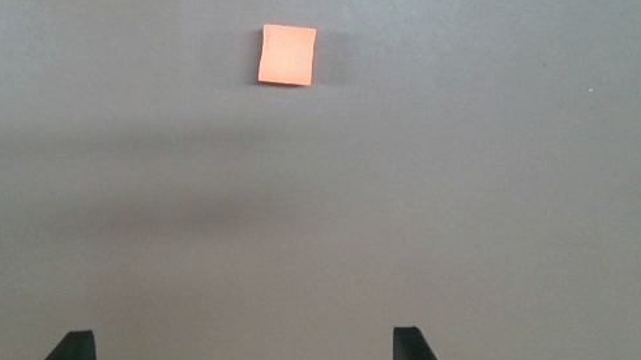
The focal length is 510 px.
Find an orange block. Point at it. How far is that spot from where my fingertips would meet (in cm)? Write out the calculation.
Where the fingertips would meet: pixel (245, 335), depth ~ 16.4 cm
Orange block: pixel (289, 45), depth ~ 56.9 cm
Ahead = object depth - fingertip depth = 56.9 - 16.4 = 40.5 cm
Right of the fingertips ~ 2.2 cm
Down from the fingertips ~ -18.0 cm
Distance = sqrt(ahead**2 + right**2 + down**2) = sqrt(40.5**2 + 2.2**2 + (-18.0)**2) = 44.4 cm
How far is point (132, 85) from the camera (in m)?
0.64
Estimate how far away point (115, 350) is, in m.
0.71
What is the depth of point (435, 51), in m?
0.62
